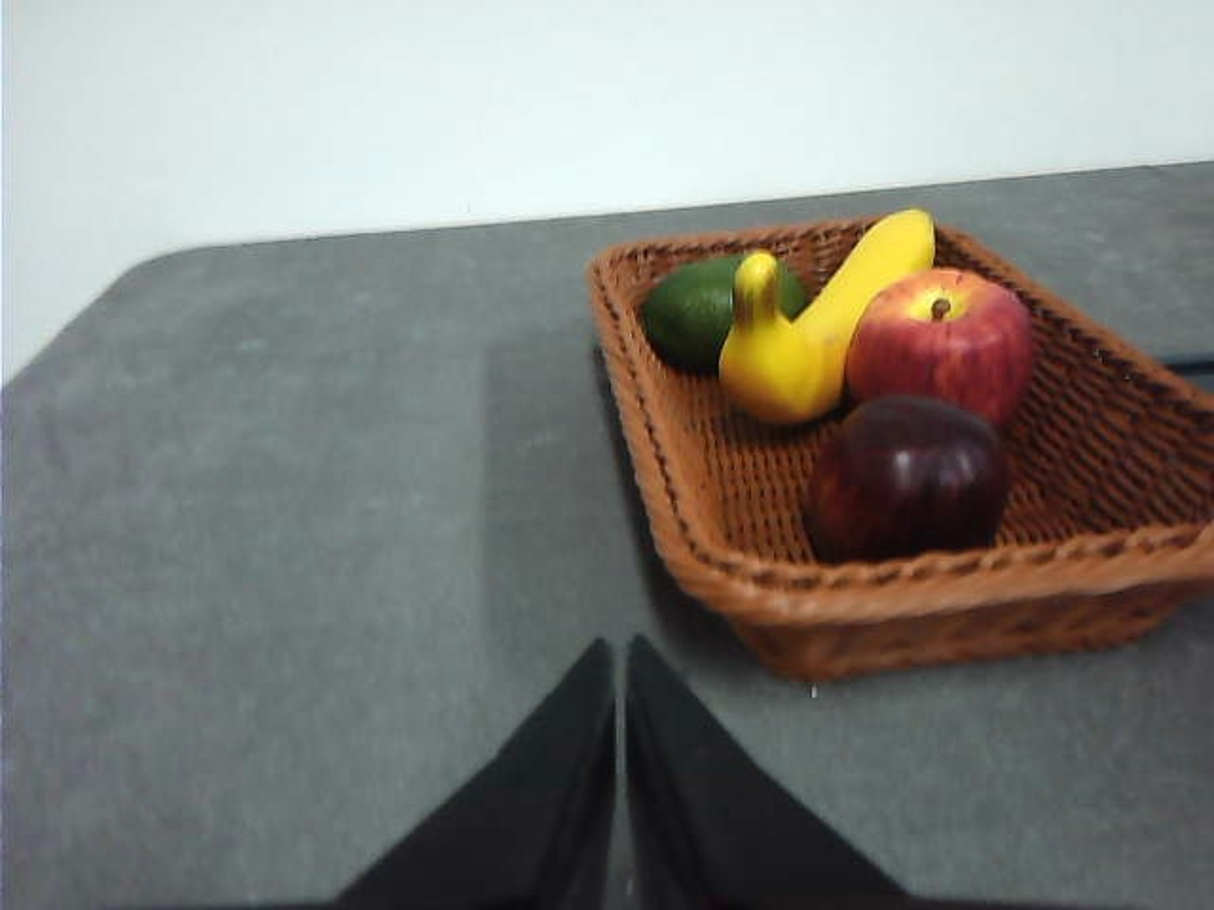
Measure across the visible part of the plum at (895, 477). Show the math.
Physical span ≈ 6.7 cm
Opposite edges: (802, 489), (1005, 463)
Apparent span = √((1005 - 802)² + (489 - 463)²) = 205 px
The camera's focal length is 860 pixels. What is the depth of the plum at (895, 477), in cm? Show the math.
Distance from the camera = focal length · physical span / apparent span = 860 · 6.7 / 205 = 28.1 cm
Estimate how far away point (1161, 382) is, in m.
0.300
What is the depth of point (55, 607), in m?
0.325
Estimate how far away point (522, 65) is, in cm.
64.6
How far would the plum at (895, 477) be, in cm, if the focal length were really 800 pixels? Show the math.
Distance from the camera = focal length · physical span / apparent span = 800 · 6.7 / 205 = 26.1 cm
